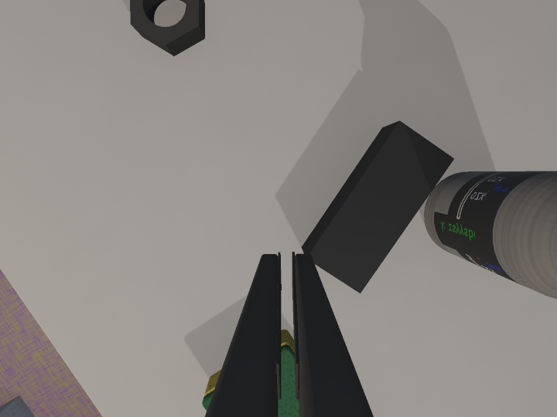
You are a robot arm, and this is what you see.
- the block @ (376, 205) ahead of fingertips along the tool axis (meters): 0.10
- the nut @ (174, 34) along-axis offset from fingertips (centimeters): 15
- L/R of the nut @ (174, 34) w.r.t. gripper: left
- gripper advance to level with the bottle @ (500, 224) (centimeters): 6
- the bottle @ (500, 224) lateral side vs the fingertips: right
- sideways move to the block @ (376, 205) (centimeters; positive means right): 5
